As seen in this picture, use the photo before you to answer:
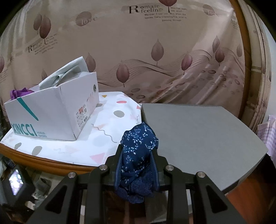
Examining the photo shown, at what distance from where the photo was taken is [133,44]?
0.347 meters

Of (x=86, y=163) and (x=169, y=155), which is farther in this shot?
(x=169, y=155)

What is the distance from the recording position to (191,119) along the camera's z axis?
13.05 inches

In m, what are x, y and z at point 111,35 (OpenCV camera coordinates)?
(-0.096, -0.336, 0.321)

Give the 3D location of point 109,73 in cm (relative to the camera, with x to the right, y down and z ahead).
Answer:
(-11.6, -20.1, 43.1)

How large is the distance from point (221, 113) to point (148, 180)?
513 millimetres

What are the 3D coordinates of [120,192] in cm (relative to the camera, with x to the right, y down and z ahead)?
(-1.6, 7.4, 8.7)

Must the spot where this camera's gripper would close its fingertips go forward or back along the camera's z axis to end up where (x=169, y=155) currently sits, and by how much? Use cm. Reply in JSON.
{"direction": "forward", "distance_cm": 7.5}

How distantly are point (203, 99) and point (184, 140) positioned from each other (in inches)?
14.21

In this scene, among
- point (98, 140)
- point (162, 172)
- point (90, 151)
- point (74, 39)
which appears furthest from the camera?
point (74, 39)

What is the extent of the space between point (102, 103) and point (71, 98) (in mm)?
181

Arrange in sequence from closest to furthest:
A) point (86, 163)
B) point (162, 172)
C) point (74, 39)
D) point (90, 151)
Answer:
point (162, 172) → point (86, 163) → point (90, 151) → point (74, 39)

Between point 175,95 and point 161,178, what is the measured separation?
0.439 meters

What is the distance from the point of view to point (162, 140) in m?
0.245

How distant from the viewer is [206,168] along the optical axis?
0.164 metres

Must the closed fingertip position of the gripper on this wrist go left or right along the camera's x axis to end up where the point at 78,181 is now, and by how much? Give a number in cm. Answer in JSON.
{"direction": "left", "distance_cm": 4.5}

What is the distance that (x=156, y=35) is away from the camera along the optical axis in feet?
1.047

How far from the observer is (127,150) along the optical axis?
101 millimetres

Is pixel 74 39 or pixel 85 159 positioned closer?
pixel 85 159

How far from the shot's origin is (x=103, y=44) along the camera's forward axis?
1.127ft

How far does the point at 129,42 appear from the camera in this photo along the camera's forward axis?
34.2 cm

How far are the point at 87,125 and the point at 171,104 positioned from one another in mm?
346

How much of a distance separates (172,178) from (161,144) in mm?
174

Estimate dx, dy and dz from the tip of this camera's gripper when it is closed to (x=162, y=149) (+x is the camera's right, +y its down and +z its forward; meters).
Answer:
(0.056, 0.030, 0.091)

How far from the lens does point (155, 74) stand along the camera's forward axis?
1.408ft

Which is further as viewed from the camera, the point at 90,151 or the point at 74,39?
the point at 74,39

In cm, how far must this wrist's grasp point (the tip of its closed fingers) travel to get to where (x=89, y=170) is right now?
8.6
